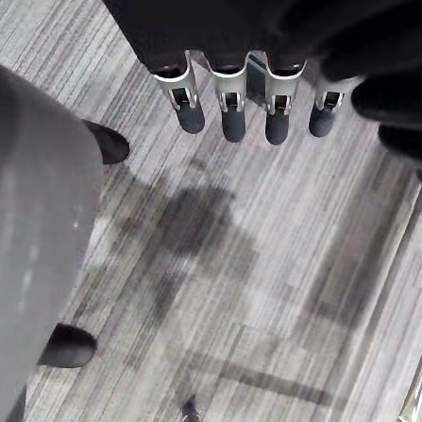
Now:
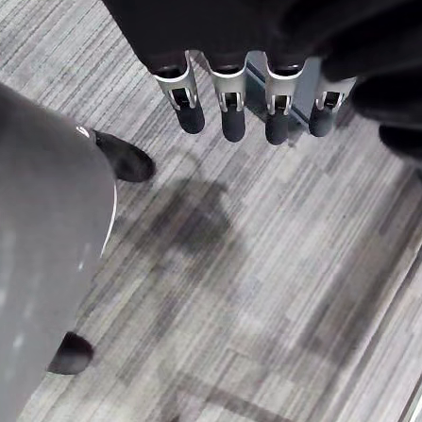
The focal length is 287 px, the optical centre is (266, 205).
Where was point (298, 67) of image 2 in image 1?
on the gripper
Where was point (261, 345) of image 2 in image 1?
[267, 315]
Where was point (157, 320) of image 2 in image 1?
[156, 302]
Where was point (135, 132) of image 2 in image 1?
[103, 113]
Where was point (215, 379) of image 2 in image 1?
[226, 353]
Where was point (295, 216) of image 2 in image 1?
[283, 182]
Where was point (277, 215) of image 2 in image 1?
[264, 183]
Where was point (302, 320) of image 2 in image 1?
[305, 286]
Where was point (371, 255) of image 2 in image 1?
[367, 212]
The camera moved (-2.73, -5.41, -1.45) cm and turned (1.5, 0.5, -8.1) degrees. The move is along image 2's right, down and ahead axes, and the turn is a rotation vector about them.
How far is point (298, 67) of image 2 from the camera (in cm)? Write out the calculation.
In image 1: it moves with the camera, so can't triangulate
Estimated depth ~ 13.0 cm
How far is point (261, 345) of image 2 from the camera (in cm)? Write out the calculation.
In image 1: (267, 315)
Lens distortion: small
Without the rotation = (267, 315) rotated by (-1.5, -0.5, 8.1) degrees = (248, 323)
Parallax in y = 323 - 345 = -22 px
Pixels from centre = 323 - 205 = 118 px
Depth = (focal length * move down - pixels from centre * move ahead) / parallax = (287 * (-5.41) - 118 * (-1.45)) / (-22) = (-1552.67 - (-171.1)) / (-22) = -1381.57 / (-22) = 62.8 cm
